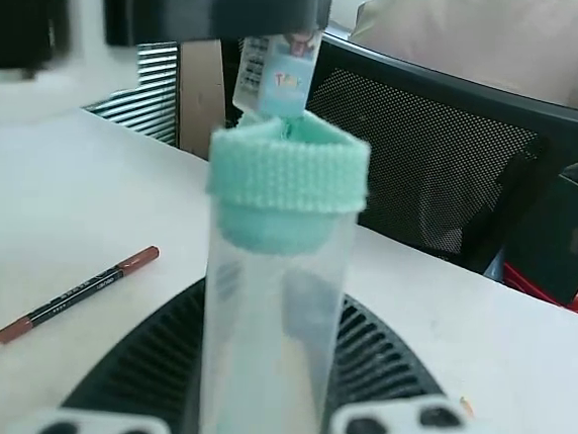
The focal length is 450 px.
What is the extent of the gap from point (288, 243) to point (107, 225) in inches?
10.91

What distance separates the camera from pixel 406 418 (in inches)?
3.05

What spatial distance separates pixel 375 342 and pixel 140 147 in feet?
1.168

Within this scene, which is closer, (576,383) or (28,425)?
(28,425)

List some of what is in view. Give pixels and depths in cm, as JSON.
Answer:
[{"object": "brown pencil", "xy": [70, 296], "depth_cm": 26.8}, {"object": "pouch", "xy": [286, 183], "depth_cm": 7.6}]

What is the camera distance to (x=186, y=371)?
0.090 m

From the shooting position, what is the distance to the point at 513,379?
0.998 ft

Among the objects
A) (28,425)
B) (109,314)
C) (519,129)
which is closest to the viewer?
(28,425)

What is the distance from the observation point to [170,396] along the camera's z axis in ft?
0.274

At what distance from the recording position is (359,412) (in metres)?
0.078

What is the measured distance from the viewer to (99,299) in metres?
0.277

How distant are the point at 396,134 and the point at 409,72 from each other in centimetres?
7.9

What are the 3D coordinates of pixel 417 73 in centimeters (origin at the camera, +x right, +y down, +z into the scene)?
(14.2, -15.9, 50.4)

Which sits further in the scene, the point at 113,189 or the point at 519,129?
the point at 519,129

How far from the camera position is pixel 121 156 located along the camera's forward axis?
1.282 ft

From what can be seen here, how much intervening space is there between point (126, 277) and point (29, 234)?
0.240 feet

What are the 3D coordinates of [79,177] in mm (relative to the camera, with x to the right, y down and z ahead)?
(-164, -31, 358)

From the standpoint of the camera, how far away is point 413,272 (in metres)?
0.356
